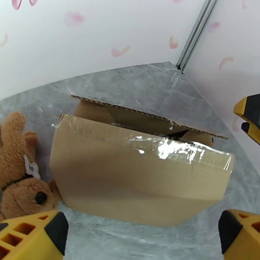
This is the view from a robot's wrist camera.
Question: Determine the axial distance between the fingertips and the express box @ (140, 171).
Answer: 9.9 centimeters

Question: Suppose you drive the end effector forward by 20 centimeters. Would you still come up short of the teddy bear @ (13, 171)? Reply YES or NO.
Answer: NO

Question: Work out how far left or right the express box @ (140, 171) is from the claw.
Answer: Left by 0.7 centimeters

